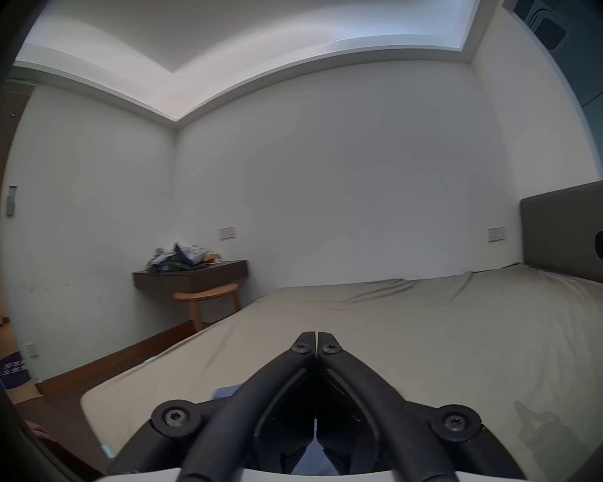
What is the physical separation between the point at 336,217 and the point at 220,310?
1.195 m

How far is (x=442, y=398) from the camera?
277 millimetres

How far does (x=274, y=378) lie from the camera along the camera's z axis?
65 mm

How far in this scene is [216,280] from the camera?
4.409ft

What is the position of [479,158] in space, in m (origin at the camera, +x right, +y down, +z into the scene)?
(1.329, -0.637, 1.068)

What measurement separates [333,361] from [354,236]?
138.8cm

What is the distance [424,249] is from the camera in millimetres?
1254

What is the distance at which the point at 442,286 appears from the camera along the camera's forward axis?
1.008 meters

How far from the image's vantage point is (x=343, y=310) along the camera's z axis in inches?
37.29

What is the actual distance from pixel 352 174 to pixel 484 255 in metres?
1.165

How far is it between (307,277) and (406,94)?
66.60 inches

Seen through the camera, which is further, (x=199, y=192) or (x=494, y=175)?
(x=199, y=192)

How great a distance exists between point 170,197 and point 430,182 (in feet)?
8.137

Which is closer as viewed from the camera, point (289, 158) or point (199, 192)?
point (289, 158)

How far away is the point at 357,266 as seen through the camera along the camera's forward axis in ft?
4.639

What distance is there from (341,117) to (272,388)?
171.5 centimetres

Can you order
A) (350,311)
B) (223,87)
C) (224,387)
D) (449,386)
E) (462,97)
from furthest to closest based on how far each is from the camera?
(223,87), (462,97), (350,311), (224,387), (449,386)

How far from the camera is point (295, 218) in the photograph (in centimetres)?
155.0

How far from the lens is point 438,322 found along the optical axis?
0.619 meters

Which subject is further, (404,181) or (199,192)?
(199,192)

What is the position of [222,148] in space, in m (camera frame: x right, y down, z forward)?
(-0.773, -0.889, 1.761)

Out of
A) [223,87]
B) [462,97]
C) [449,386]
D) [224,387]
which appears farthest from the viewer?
[223,87]

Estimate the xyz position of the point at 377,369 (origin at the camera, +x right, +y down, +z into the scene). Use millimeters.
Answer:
(198, 349, 456)
